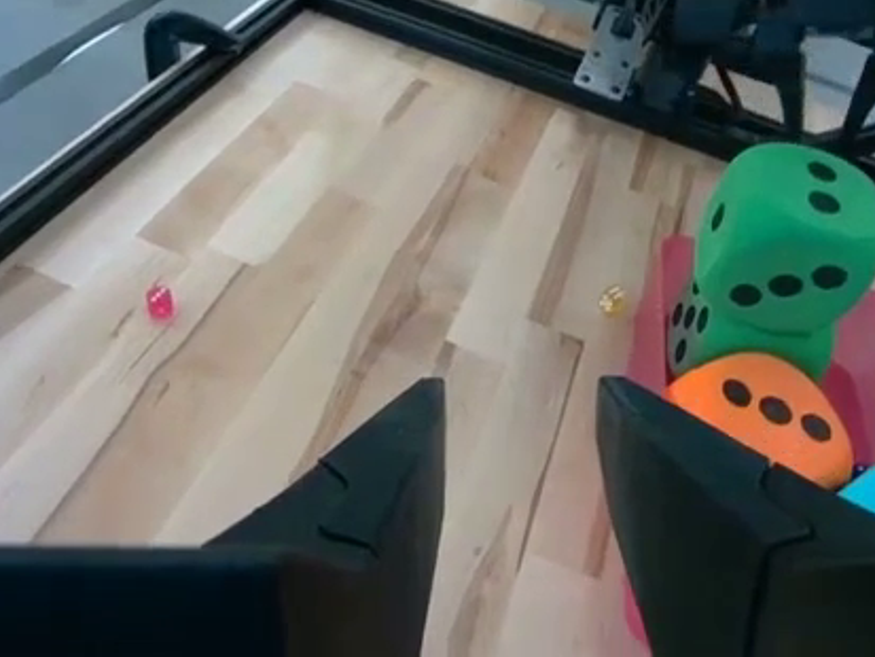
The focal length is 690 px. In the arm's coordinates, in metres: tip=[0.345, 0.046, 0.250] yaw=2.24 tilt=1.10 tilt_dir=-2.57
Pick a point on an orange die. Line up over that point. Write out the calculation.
Orange die: pixel (746, 393)
Spot straight below the gripper: below the picture
Offset right in the picture ≈ 0.176 m
Offset up in the picture ≈ 0.144 m
Picture right, in the arm's axes = (cos(yaw), sin(yaw)) = (cos(2.24), sin(2.24)) = (-0.620, 0.784)
Picture up, in the arm's axes = (-sin(yaw), cos(yaw)) = (-0.784, -0.620)
Move = offset right * picture right + offset up * picture up = 0.176 * (-0.620, 0.784) + 0.144 * (-0.784, -0.620) = (-0.222, 0.049) m
Target = tip + move = (0.345, 0.046) + (-0.222, 0.049) = (0.123, 0.095) m
Distance to move = sqrt((-0.222)^2 + 0.049^2) = 0.227 m
Lined up already (within 0.02 m)? 0.227 >= 0.02, so no
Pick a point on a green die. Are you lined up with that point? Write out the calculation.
Green die: pixel (793, 232)
Spot straight below the gripper: below the picture
Offset right in the picture ≈ 0.173 m
Offset up in the picture ≈ 0.187 m
Picture right, in the arm's axes = (cos(yaw), sin(yaw)) = (cos(2.24), sin(2.24)) = (-0.620, 0.784)
Picture up, in the arm's axes = (-sin(yaw), cos(yaw)) = (-0.784, -0.620)
Move = offset right * picture right + offset up * picture up = 0.173 * (-0.620, 0.784) + 0.187 * (-0.784, -0.620) = (-0.254, 0.020) m
Target = tip + move = (0.345, 0.046) + (-0.254, 0.020) = (0.091, 0.066) m
Distance to move = sqrt((-0.254)^2 + 0.020^2) = 0.255 m
Lined up (within 0.02 m)? 0.255 >= 0.02, so no
